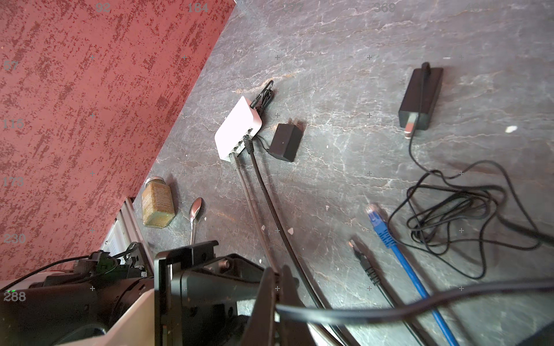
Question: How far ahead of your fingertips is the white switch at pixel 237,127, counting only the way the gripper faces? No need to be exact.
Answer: Looking down the gripper's axis, the fingertips are behind the white switch at pixel 237,127 by 29 cm.

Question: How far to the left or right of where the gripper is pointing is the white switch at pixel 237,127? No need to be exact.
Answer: Laterally, the white switch at pixel 237,127 lies away from the gripper tips by 6 cm to the left.

